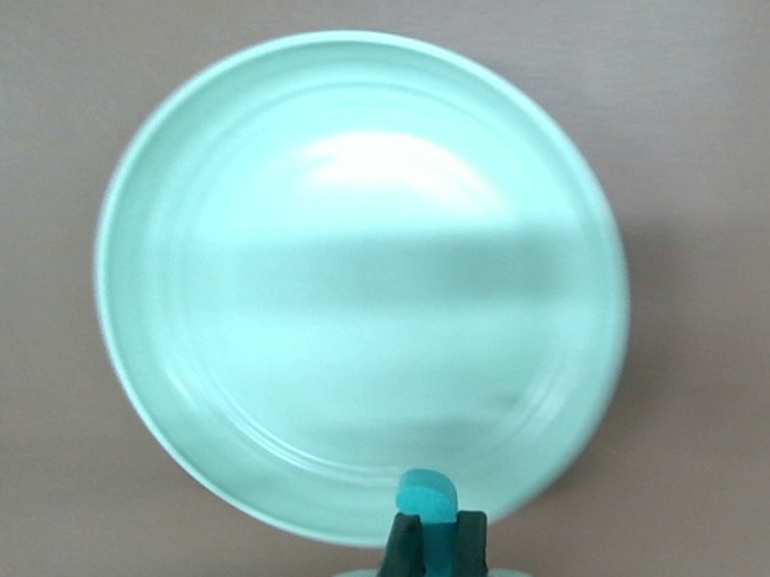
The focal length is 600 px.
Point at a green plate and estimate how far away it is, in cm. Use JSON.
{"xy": [195, 253], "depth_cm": 23.9}
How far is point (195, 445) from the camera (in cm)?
24.7
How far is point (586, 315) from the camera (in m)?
0.231
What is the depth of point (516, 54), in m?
0.222
